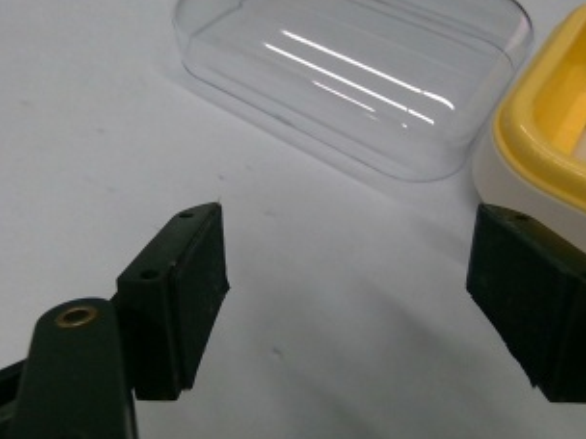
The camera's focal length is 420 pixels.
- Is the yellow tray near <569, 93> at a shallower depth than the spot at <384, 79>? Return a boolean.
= true
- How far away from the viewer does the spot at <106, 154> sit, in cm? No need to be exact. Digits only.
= 15
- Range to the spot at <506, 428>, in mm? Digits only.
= 103
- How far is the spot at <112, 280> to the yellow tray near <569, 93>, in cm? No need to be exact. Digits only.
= 17
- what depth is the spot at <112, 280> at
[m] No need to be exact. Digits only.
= 0.13
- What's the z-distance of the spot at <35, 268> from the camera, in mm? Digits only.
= 129
